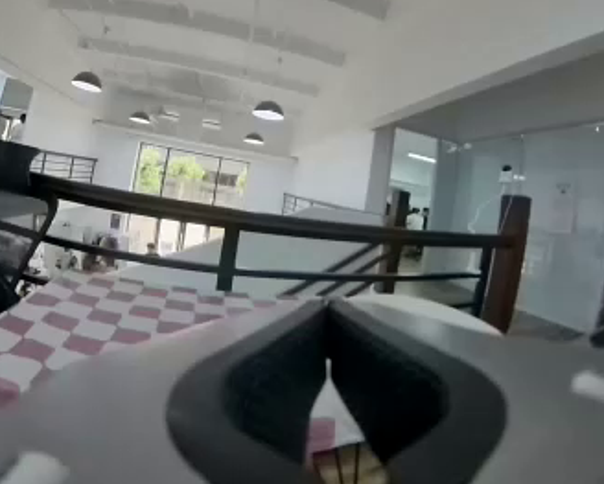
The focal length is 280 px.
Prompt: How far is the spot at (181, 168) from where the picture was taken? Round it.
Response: 5.34 m

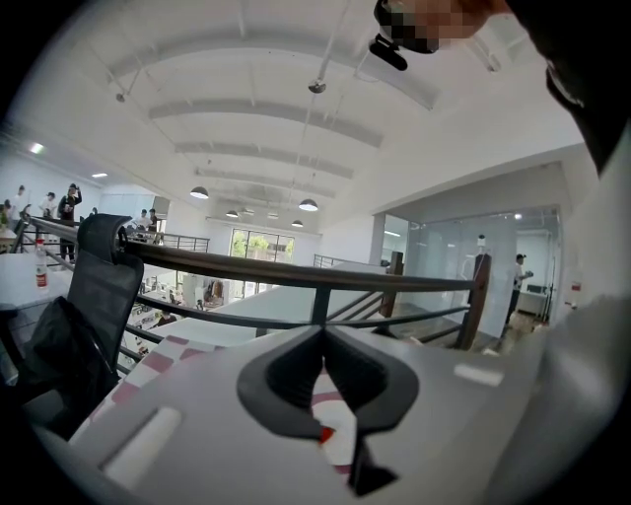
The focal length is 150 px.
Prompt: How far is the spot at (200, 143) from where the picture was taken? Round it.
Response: 2.80 m

